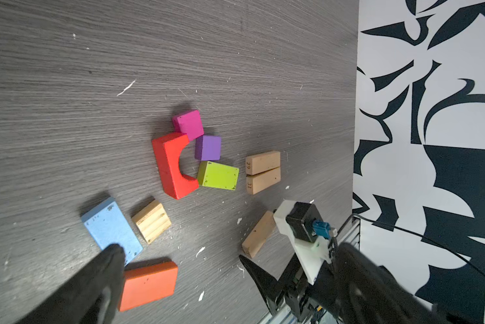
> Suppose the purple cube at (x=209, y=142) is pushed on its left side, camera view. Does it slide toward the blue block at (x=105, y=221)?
no
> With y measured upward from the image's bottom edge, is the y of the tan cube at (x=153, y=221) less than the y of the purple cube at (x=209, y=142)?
yes
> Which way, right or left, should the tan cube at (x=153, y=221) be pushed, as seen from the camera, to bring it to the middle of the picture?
right
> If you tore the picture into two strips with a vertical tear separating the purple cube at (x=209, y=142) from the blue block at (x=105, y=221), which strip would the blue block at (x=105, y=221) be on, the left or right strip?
left
